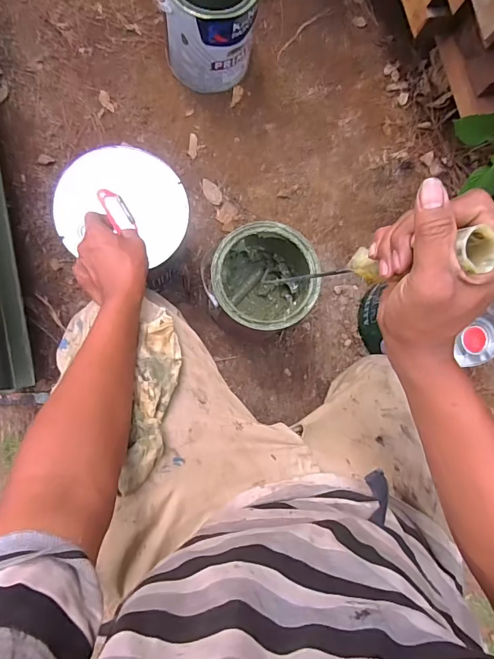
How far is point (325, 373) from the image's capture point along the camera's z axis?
824mm

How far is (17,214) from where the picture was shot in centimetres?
76.2

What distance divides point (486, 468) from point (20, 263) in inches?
30.21

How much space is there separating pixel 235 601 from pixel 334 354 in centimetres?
61.8

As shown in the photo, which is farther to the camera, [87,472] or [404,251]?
[87,472]

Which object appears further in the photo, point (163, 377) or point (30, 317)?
point (30, 317)

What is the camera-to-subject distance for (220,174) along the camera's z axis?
837mm

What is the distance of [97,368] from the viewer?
405mm

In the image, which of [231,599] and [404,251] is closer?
[231,599]

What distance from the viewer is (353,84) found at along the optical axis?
2.908 feet

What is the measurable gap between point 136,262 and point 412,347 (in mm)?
343

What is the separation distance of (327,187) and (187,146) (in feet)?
0.956

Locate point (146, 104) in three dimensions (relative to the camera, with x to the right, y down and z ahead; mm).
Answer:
(-197, -442, 829)

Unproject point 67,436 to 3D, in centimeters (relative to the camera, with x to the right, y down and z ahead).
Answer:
(-14.5, 8.6, 34.2)

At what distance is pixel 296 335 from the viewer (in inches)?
32.42

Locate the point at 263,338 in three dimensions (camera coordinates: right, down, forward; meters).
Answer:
(0.033, 0.017, 0.817)

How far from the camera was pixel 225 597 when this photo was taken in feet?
0.847

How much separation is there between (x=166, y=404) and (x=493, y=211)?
1.177 feet

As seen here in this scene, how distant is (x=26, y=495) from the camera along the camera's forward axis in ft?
0.995

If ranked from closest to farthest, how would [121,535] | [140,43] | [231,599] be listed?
[231,599], [121,535], [140,43]

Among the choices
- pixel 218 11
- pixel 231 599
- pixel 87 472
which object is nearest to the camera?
pixel 231 599

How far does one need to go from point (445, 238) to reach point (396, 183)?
69.7cm

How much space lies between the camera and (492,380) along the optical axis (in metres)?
0.864
